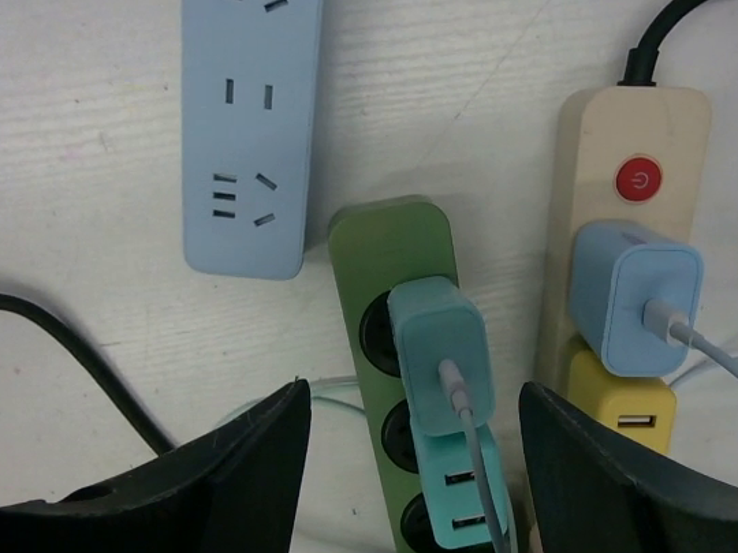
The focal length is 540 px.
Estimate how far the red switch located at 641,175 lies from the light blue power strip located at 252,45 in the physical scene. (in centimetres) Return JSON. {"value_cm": 14}
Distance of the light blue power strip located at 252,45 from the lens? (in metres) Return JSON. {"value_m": 0.17}
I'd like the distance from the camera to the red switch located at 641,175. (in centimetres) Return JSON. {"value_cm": 19}
